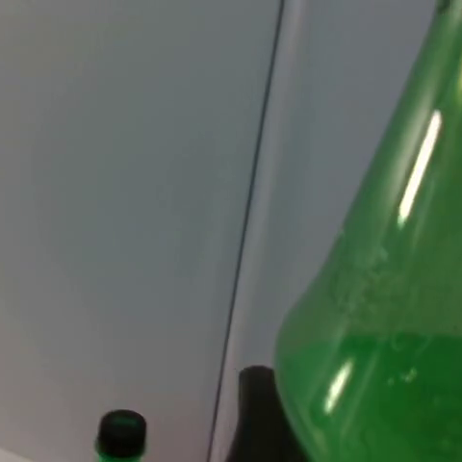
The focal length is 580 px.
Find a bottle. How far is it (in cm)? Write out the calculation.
Pixel: (121, 438)
Edge pixels: (98, 436), (145, 436)
Size in the image = 145 - 98 = 47 px
Physical size ~ 2.8 cm
Depth = focal length * physical size / size in the image = 580 * 2.8 / 47 = 34.6 cm
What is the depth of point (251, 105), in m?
0.485
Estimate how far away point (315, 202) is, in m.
0.483
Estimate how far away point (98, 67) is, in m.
0.530
